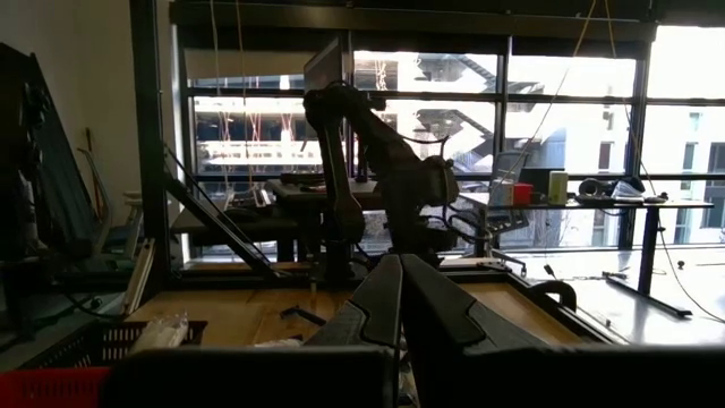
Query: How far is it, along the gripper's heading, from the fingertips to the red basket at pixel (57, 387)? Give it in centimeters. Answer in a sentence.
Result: Projected onto the approach axis, the distance from the fingertips to the red basket at pixel (57, 387) comes to 17.3 cm.
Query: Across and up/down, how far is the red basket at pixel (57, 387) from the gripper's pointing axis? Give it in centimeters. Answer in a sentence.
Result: The in-plane displacement from the gripper axis to the red basket at pixel (57, 387) amounts to 31.6 cm left and 23.5 cm down.
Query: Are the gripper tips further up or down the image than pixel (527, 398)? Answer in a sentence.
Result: The gripper tips are further up in the image.
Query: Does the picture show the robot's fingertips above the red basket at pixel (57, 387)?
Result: Yes.
